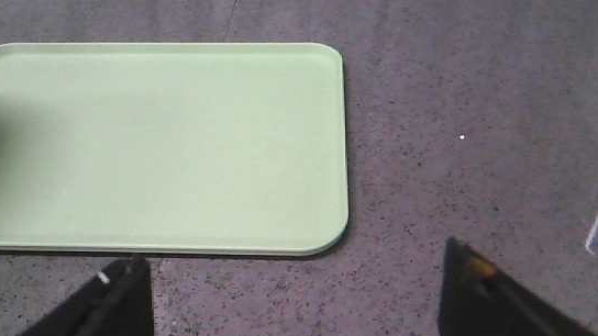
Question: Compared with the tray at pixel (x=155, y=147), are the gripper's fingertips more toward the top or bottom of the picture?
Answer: bottom

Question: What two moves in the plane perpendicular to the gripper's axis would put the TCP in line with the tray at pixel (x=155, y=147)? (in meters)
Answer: left by 0.112 m; down by 0.091 m

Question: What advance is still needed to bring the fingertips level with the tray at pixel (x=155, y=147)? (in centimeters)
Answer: 32.7 cm

